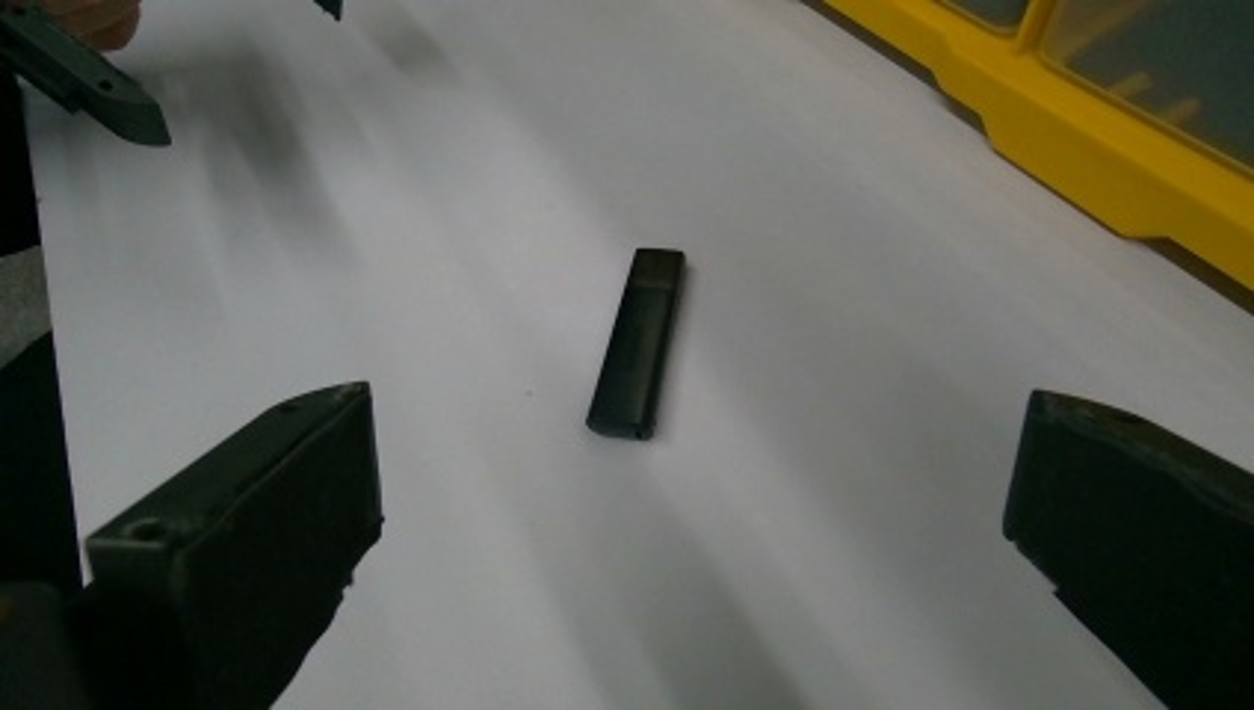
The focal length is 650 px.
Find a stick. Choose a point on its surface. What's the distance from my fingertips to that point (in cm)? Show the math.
Where the fingertips would meet: at (676, 392), depth ≈ 11.2 cm
Stick: at (643, 338), depth ≈ 18.5 cm
Ahead = object depth - fingertip depth = 18.5 - 11.2 = 7.3 cm
Right of the fingertips ≈ -0.4 cm
Down from the fingertips ≈ -1.1 cm
Total distance = √(ahead² + right² + down²) = √(7.3² + (-0.4)² + (-1.1)²) = 7.4 cm
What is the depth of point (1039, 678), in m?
0.136
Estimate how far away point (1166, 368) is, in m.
0.167
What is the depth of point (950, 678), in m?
0.139
